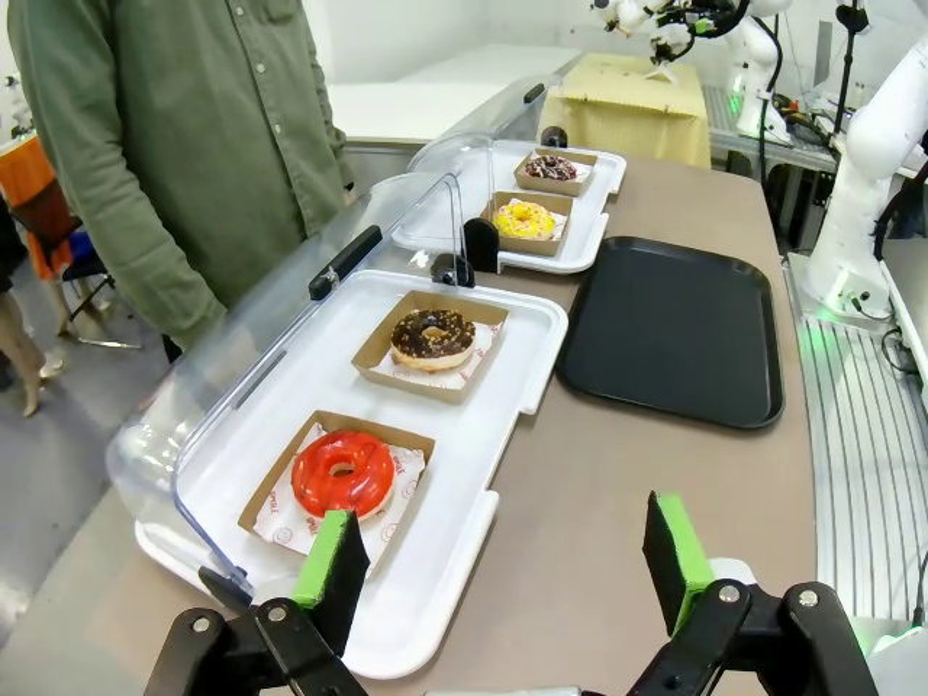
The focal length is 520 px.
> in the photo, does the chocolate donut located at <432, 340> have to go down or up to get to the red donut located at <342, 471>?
down
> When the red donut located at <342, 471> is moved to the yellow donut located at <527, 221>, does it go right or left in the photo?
right
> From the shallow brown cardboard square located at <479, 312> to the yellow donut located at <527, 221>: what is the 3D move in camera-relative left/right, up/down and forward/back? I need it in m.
right 0.074; up 0.160; forward 0.149
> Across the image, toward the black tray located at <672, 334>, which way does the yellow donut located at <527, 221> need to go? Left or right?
right
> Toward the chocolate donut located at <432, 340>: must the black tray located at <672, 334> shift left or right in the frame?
left
